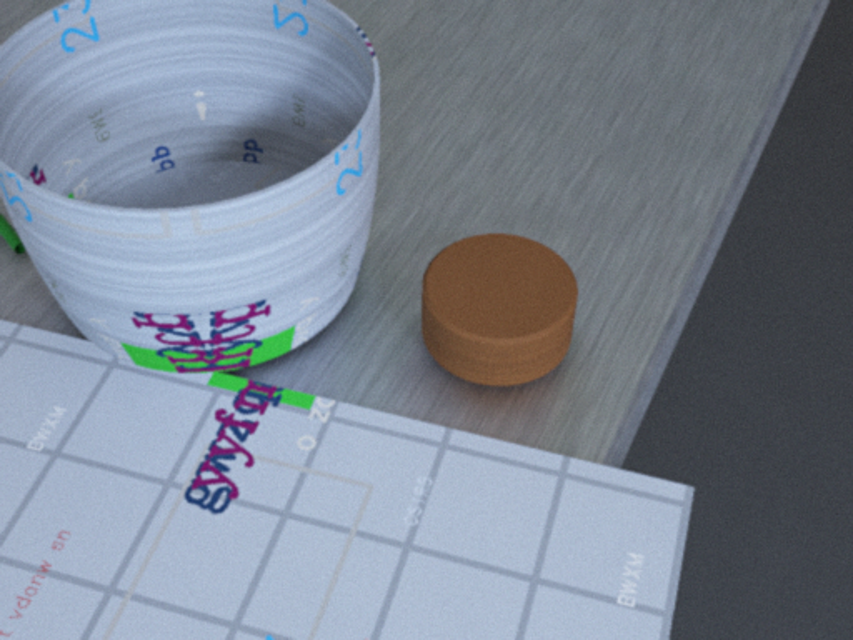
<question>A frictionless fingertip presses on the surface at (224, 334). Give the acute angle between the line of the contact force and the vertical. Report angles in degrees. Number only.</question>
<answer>81</answer>
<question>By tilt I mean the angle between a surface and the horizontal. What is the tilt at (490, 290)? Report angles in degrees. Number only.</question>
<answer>0</answer>
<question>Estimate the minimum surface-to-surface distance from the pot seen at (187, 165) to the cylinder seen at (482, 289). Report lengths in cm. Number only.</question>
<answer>2.0</answer>
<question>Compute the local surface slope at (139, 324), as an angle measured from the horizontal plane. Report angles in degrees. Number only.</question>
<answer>82</answer>
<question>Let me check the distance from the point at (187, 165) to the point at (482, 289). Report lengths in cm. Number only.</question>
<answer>12.3</answer>
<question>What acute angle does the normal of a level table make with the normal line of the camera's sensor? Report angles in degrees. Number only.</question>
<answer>43</answer>
